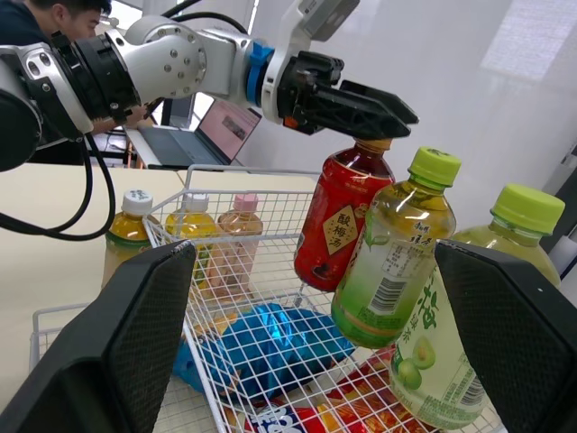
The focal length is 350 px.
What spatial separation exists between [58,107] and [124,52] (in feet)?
0.198

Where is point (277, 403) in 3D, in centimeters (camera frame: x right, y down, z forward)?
(-0.9, 15.1, 28.6)

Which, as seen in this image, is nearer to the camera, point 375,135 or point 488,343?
point 488,343

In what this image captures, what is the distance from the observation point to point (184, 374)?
1.078 ft

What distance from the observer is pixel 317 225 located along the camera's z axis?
0.973ft

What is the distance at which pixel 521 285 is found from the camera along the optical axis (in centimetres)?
6.9

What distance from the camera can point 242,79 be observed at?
0.295 metres

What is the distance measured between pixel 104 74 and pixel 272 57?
0.405 ft

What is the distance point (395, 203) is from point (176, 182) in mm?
596

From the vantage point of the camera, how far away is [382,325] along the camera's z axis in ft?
0.836

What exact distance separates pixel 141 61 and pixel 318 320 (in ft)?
0.849

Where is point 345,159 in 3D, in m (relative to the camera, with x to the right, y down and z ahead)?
(0.045, -0.047, 0.278)

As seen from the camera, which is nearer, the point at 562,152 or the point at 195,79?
the point at 195,79

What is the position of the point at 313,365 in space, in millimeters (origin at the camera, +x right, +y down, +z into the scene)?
(21, 126, 301)

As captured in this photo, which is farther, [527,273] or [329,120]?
[329,120]

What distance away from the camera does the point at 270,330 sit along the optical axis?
30.2cm

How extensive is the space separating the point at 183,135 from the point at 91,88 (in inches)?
40.93

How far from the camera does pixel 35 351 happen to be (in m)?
0.332

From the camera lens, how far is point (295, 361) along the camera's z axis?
29.6 centimetres

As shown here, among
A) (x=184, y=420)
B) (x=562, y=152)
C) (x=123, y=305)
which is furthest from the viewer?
(x=562, y=152)

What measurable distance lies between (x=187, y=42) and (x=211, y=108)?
104.5 cm

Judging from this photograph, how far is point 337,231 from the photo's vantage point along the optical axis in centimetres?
28.6

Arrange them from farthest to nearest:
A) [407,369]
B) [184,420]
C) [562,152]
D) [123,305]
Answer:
[562,152] → [184,420] → [407,369] → [123,305]
